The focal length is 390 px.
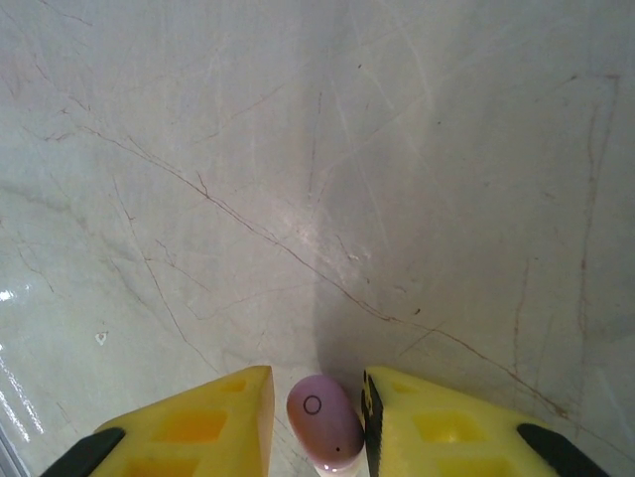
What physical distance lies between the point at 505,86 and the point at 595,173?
2.0 centimetres

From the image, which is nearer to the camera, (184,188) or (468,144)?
(468,144)

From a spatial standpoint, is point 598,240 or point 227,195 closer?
point 598,240

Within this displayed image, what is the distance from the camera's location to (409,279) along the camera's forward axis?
8.3 centimetres

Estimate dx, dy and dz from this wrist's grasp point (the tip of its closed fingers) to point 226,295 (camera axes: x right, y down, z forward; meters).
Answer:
(-0.027, -0.019, 0.021)

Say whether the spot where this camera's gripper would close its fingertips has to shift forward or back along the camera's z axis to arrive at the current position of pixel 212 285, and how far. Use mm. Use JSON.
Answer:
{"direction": "forward", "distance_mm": 24}

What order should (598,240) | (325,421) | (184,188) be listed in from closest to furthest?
1. (598,240)
2. (325,421)
3. (184,188)

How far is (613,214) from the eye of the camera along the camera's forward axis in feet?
0.203

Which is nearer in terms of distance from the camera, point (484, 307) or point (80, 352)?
point (484, 307)

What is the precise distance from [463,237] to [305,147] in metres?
0.040

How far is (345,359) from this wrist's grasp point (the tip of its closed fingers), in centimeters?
0.9

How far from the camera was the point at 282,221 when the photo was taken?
98mm

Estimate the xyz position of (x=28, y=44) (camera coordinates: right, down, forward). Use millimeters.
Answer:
(-107, -73, 145)

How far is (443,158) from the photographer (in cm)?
7.4

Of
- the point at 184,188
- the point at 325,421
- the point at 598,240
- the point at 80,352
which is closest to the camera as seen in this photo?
the point at 598,240

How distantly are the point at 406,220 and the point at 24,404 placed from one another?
0.255 meters

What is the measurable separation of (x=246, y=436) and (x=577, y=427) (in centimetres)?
6.0

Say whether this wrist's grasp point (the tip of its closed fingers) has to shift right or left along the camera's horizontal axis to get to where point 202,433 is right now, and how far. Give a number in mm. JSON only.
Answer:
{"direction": "left", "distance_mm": 22}

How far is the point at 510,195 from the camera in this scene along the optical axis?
0.227 ft

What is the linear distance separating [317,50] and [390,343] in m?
0.066

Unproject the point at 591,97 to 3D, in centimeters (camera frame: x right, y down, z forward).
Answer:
(4.4, -2.2, 6.1)

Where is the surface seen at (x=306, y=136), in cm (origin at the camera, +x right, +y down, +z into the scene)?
(-0.2, -2.4, 8.9)

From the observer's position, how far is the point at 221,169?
105 mm

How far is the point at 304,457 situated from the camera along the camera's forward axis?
0.110 metres

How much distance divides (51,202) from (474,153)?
16.4 cm

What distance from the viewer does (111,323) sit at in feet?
0.501

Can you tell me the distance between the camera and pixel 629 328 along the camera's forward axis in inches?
2.51
